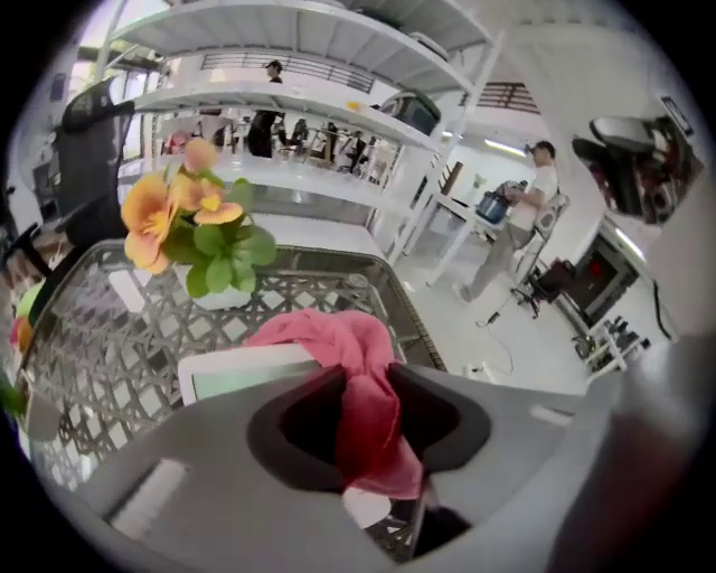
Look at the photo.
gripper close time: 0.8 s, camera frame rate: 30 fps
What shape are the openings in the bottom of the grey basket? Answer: Mostly diamond-shaped
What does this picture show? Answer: A gripper holds a pink cloth over a grey plastic basket, with a small potted flower beside it and people in a bright white room behind.
Can you tell me which is farther away, the point near column 236, row 374 or point column 469, row 368? Tell me briefly. Answer: point column 469, row 368
Quick check: how far is the point near column 236, row 374 from point column 309, row 186? Roughly is fine. Tell me briefly. Answer: 3 ft or so.
What is the distance between the camera and point column 294, row 197? Roughly is fine. Tell me briefly. Answer: Roughly 5 ft from the viewpoint.
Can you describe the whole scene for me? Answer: In the foreground, a gripper with dark jaws pinches a pink cloth above a grey lattice basket that also has a potted orange flower and a white object with a pale green panel. Behind it are white metal shelves and a black chair. Further back in the bright room, a person in a light shirt stands on the right and another in dark clothes stands beyond the shelves.
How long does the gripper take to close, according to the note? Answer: 0.8 s
